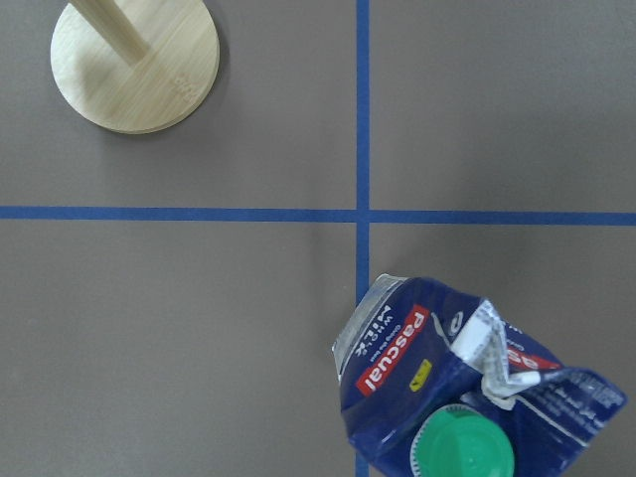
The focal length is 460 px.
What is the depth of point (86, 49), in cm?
34.3
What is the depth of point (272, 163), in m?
0.352
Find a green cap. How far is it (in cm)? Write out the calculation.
Location: (464, 448)
Edges: (413, 440), (509, 440)
Apparent span = 509 - 413 = 96 px
Actual span ≈ 3.1 cm
Distance from the camera = focal length · actual span / apparent span = 460 · 3.1 / 96 = 14.9 cm
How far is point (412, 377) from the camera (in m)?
0.170
